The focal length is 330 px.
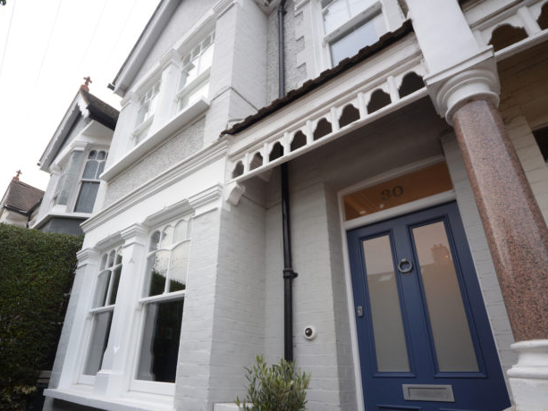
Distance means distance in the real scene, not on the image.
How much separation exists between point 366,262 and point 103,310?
4287 mm

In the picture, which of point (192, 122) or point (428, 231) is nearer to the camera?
point (428, 231)

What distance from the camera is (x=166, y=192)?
4745 mm

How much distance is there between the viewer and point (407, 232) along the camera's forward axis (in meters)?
3.53

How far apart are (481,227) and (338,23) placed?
3763mm

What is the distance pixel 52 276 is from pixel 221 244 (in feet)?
15.4

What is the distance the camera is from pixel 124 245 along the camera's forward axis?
4.99 metres

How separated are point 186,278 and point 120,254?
91.5 inches

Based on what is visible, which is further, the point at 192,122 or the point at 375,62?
the point at 192,122

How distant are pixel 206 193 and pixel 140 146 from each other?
2.55 m

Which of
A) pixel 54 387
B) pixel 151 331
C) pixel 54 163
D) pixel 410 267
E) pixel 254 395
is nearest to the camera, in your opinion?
pixel 254 395

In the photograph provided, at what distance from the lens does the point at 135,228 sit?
4917 millimetres

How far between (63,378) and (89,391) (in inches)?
34.8

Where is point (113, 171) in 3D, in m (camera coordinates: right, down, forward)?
(-3.30, -0.69, 6.58)

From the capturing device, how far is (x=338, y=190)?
411 cm

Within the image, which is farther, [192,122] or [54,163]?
[54,163]

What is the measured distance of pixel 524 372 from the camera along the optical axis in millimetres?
1639

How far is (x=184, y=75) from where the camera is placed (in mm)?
6704

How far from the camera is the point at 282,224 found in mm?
3929

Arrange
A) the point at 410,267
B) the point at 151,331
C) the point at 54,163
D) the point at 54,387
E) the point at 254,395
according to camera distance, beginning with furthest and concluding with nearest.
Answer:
the point at 54,163 → the point at 54,387 → the point at 151,331 → the point at 410,267 → the point at 254,395

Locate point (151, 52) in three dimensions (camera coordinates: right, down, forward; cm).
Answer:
(-305, -381, 802)

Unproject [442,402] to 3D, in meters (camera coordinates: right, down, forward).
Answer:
(1.35, 1.59, 2.81)

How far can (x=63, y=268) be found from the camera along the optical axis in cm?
645
